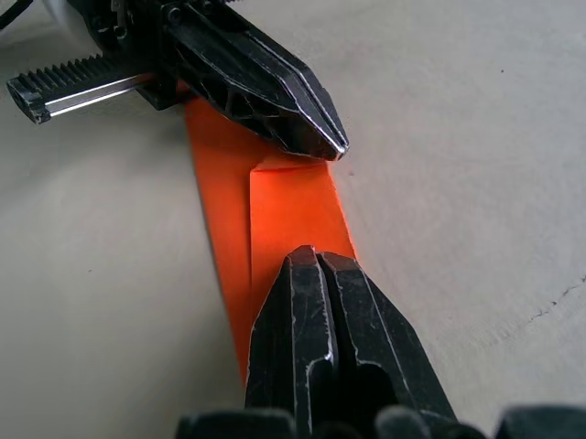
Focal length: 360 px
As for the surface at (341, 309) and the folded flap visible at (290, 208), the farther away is the folded flap visible at (290, 208).
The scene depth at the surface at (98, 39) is 13 centimeters.
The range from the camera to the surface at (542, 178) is 12 centimeters.
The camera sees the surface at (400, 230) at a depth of 11 centimeters.
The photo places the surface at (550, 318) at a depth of 9 centimeters.
